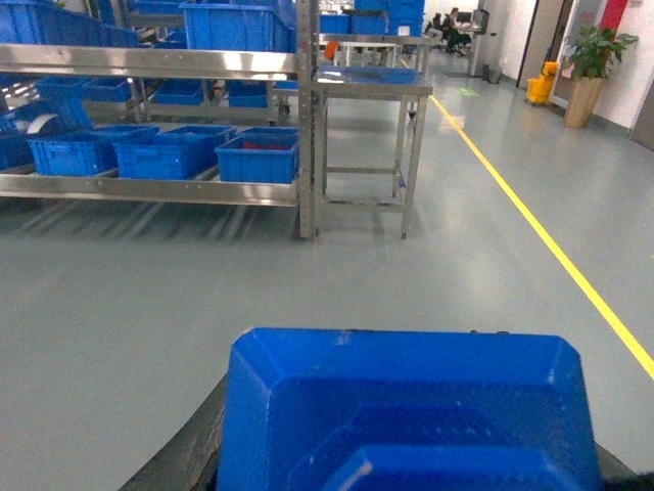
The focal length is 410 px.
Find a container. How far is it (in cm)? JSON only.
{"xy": [241, 164], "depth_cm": 190.0}
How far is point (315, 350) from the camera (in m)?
0.07
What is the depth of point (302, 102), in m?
1.79
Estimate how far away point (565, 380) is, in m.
0.07
